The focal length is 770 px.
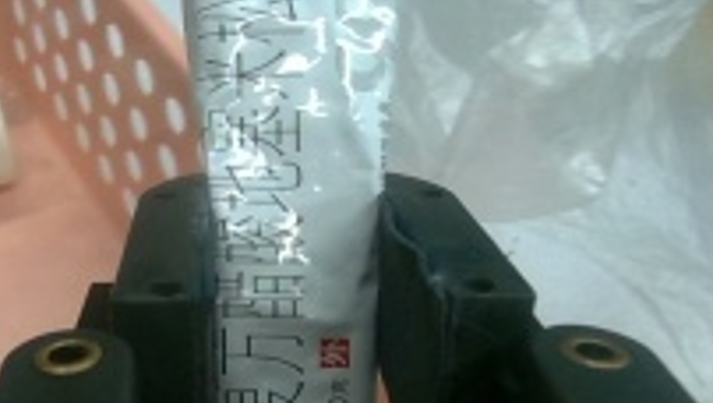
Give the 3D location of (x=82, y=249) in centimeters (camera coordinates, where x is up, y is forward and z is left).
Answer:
(-1.5, 23.0, 8.5)

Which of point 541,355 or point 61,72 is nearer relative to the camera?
point 541,355

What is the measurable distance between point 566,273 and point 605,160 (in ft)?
0.21

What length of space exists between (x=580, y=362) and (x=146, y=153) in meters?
0.15

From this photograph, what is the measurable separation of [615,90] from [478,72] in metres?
0.06

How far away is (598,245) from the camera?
29.0 centimetres

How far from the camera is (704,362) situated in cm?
26.8

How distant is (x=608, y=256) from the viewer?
288 mm

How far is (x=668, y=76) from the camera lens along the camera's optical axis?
367 mm

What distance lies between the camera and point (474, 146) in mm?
304

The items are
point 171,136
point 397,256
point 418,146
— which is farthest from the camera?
point 418,146

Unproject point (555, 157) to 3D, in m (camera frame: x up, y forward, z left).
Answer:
(0.016, 0.313, -0.076)

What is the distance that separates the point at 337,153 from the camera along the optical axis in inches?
3.67

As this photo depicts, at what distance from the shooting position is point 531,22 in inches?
14.38

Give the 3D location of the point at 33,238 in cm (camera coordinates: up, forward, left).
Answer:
(-1.1, 22.8, 10.0)

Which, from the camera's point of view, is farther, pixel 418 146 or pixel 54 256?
pixel 418 146

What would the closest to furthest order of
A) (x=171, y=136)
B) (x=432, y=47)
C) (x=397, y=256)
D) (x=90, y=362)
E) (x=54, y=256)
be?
1. (x=90, y=362)
2. (x=397, y=256)
3. (x=171, y=136)
4. (x=54, y=256)
5. (x=432, y=47)

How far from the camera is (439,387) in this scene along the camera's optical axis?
0.08 meters

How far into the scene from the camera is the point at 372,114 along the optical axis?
9.4 cm

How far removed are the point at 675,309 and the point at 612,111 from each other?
96 mm

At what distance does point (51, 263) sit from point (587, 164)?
0.21m
